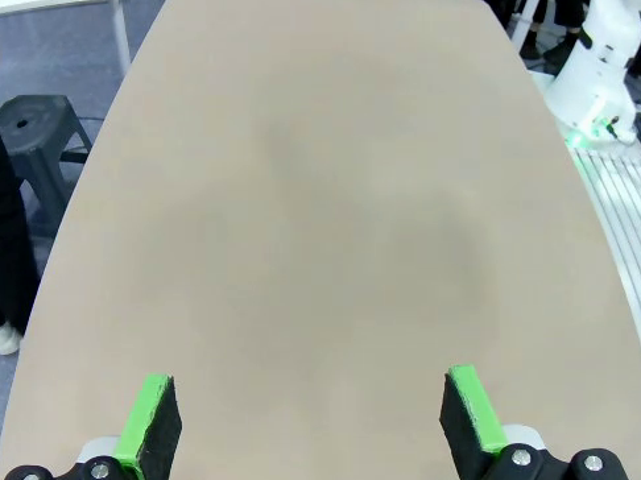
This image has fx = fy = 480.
Prompt: Would you say point <54, 303> is behind point <439, 206>, depth-wise, from the camera's view? Reply YES or NO.
Response: NO

Prompt: Would you say point <580, 289> is behind point <536, 375>, depth-wise, from the camera's view? Reply YES or NO.
Response: YES

Prompt: Would you say point <633, 406> is behind point <38, 52>, depth-wise, from the camera's view? Reply YES or NO.
Response: NO

Prompt: Depth estimate for point <128, 199>, please.
Response: The depth is 46.2 centimetres.

Prompt: What's the distance between point <128, 199> and point <633, 406>?
Response: Straight line: 54.6 centimetres.

